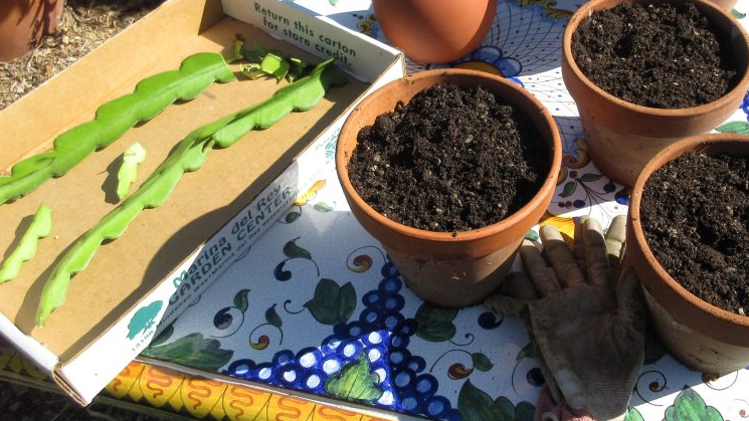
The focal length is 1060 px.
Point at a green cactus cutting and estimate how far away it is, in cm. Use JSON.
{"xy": [178, 168], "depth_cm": 94.9}
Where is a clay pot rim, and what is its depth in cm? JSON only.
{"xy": [726, 314], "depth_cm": 75.0}
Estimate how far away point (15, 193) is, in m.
0.938
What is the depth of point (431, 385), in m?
0.846
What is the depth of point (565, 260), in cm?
90.3
